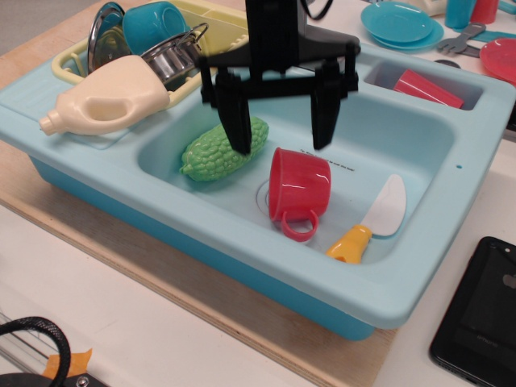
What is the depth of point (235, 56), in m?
0.306
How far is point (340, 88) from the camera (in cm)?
30.2
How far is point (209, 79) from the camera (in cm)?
31.3
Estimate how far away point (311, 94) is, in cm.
31.5
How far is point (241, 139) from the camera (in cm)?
32.9
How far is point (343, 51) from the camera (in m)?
0.297
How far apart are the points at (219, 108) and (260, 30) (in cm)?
5.7
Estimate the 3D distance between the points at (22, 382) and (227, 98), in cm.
19.8
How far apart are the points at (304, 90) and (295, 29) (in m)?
0.044
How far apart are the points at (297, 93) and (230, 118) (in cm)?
4.6
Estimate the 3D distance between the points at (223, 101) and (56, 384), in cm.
18.7
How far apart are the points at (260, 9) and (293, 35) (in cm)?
2.4
